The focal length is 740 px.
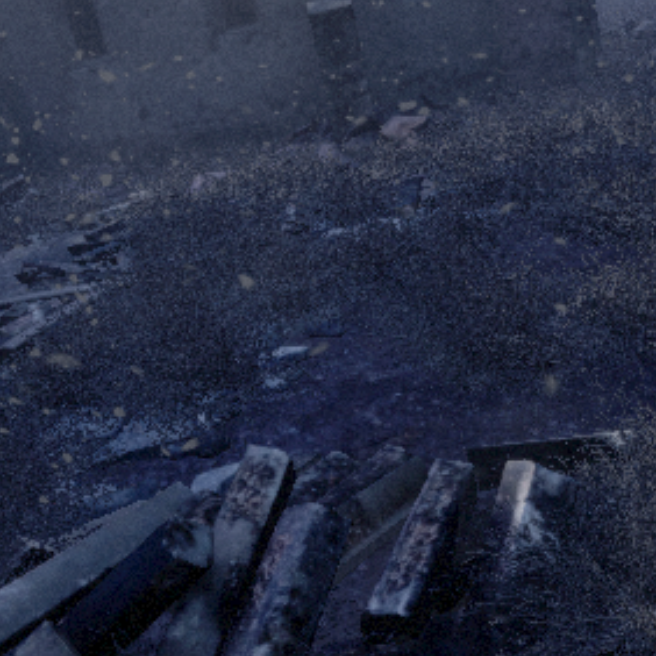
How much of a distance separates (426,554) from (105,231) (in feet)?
25.2

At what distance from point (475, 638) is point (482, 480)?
78 cm

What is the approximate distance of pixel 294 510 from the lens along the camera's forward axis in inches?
101

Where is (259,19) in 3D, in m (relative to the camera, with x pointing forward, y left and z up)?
(11.47, 1.06, 4.86)

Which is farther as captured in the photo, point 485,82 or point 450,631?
point 485,82

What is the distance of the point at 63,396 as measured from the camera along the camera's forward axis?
458 centimetres

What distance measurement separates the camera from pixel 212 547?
238 cm

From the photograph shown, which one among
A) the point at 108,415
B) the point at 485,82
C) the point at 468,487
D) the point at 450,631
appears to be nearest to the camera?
the point at 450,631

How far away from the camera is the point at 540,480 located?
2.55m

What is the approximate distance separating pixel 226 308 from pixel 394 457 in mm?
2542

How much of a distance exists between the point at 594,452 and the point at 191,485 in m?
1.90

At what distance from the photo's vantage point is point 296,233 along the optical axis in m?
7.33

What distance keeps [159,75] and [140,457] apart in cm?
966

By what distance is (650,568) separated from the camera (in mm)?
2205

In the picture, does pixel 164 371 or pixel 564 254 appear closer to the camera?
pixel 164 371

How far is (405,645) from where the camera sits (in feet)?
7.76

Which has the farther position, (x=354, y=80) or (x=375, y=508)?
(x=354, y=80)

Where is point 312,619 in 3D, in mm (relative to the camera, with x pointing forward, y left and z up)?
(2263, 40, -859)

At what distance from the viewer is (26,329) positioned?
5978mm

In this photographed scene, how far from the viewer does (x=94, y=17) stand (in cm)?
1238

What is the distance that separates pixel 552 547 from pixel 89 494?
228 cm

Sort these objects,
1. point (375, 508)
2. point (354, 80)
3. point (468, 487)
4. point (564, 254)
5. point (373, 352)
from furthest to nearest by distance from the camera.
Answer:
point (354, 80)
point (564, 254)
point (373, 352)
point (375, 508)
point (468, 487)

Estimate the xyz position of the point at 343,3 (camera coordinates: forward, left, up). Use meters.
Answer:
(9.66, -0.22, 4.33)
